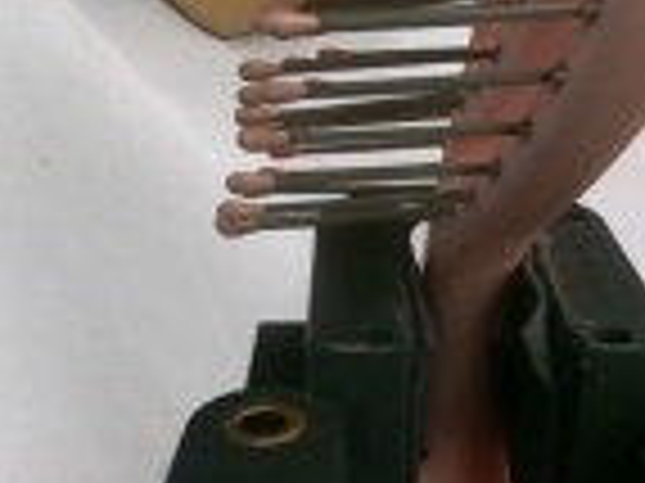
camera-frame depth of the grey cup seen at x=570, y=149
no grey cup in view
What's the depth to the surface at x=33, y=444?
7.0 in
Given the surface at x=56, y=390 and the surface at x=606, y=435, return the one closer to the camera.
the surface at x=606, y=435
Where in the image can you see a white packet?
white packet not found
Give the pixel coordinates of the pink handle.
x=480, y=363
